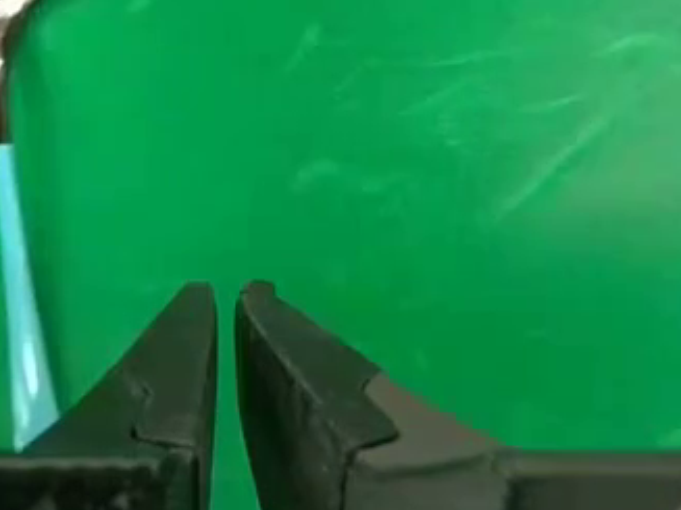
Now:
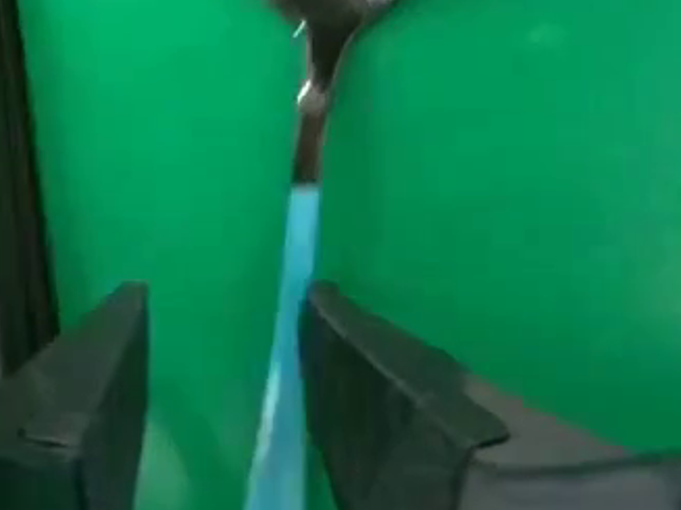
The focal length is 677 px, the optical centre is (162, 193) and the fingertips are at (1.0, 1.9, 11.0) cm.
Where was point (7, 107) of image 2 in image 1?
out of view
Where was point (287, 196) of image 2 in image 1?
out of view
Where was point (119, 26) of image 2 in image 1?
out of view
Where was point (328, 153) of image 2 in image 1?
[14, 117]
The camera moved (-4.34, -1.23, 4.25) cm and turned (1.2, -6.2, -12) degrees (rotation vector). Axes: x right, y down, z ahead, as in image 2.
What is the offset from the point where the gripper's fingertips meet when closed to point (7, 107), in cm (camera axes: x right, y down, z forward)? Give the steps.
Same point in image 1: out of view, so can't triangulate
Estimated depth ≈ 15.7 cm
Right of the camera = (x - centre x) * depth / focal length = (7 - 162) * 15.7 / 677 = -3.6 cm
Down from the camera = (y - centre y) * depth / focal length = (107 - 193) * 15.7 / 677 = -2.0 cm
Offset = (right, down, depth) - fingertips = (-3.6, -2.0, 15.7) - (1.0, 1.9, 11.0) = (-4.6, -3.9, 4.7) cm
Would closing now pinch that exact spot? no
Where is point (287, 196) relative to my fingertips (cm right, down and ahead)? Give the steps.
Same point in image 1: out of view, so can't triangulate
Estimated depth ≈ 13.3 cm
Right of the camera = (x - centre x) * depth / focal length = (287 - 162) * 13.3 / 677 = 2.5 cm
Down from the camera = (y - centre y) * depth / focal length = (196 - 193) * 13.3 / 677 = 0.1 cm
Offset = (right, down, depth) - fingertips = (2.5, 0.1, 13.3) - (1.0, 1.9, 11.0) = (1.5, -1.8, 2.3) cm
Would closing now pinch that exact spot? no
